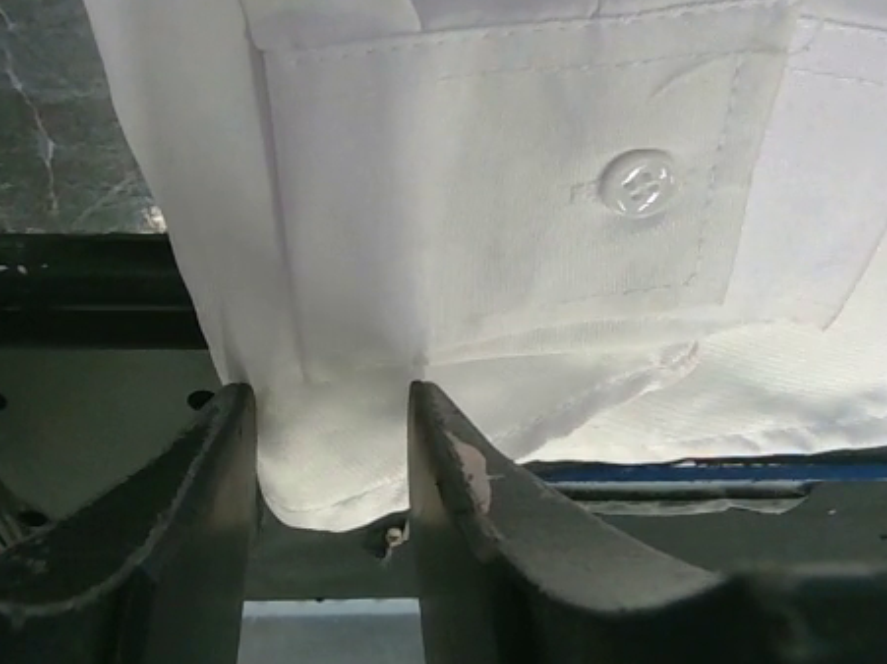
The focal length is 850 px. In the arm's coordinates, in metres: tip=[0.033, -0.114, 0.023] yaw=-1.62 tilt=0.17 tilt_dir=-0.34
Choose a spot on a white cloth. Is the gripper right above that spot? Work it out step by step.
White cloth: pixel (425, 12)
Going straight down, the gripper lands at: (326, 401)
Gap right in the image ≈ 0.015 m
Gap up in the image ≈ 0.068 m
Image right, in the arm's axes = (cos(yaw), sin(yaw)) = (cos(-1.62), sin(-1.62)) = (-0.049, -0.999)
Image up, in the arm's axes = (-sin(yaw), cos(yaw)) = (0.999, -0.049)
Move = gap right × image right + gap up × image up = 0.015 × (-0.049, -0.999) + 0.068 × (0.999, -0.049) = (0.067, -0.018) m
Goal = tip + move = (0.033, -0.114) + (0.067, -0.018) = (0.100, -0.132) m
Length of the move = √(0.067² + (-0.018)²) = 0.069 m
Lined up (within 0.02 m)? 0.069 ≥ 0.02, so no
